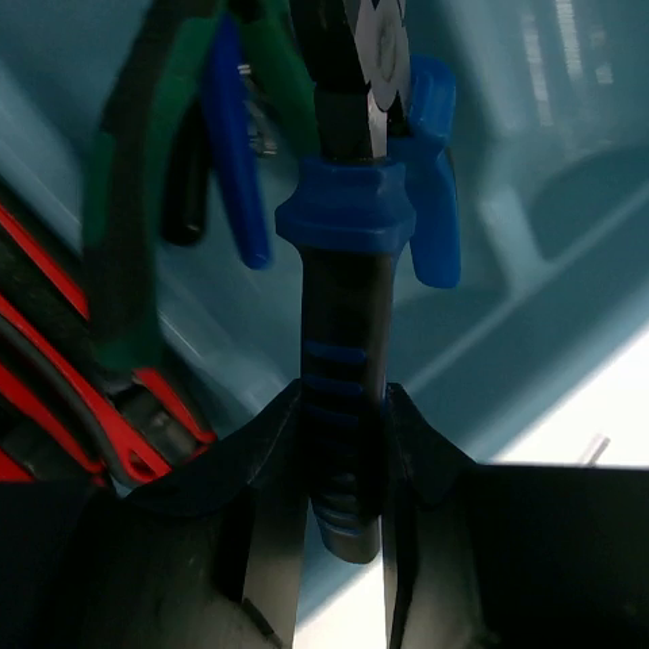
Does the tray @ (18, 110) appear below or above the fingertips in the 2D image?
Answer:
Above
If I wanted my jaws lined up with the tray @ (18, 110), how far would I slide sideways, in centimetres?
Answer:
left by 7.0
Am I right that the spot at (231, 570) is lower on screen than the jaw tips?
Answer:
Yep
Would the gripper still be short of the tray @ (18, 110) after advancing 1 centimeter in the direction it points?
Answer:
Yep
